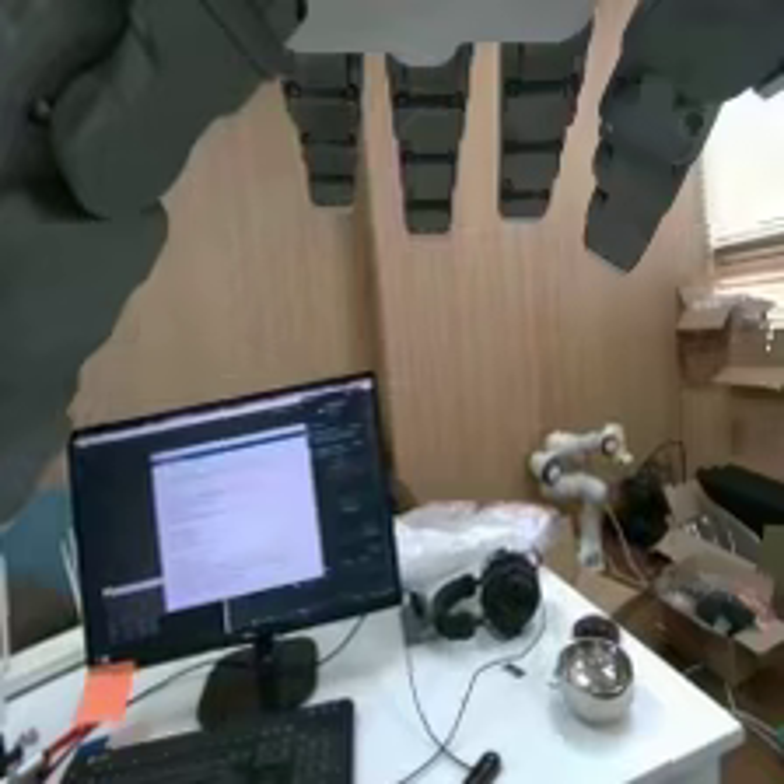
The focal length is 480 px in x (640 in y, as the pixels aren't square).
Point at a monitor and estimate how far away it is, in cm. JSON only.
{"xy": [250, 519], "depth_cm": 84.9}
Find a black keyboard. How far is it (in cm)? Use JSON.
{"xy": [313, 743], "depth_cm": 70.9}
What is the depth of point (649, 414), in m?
3.094
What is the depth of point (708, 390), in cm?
296.4
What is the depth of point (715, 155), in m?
3.090
